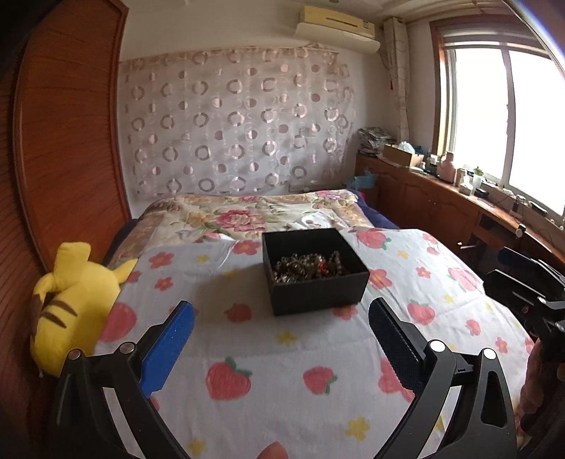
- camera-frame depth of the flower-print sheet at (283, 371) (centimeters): 20.2
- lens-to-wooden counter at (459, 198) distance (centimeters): 103.9
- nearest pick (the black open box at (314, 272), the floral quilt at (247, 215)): black open box
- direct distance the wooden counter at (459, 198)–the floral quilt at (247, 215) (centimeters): 135.6
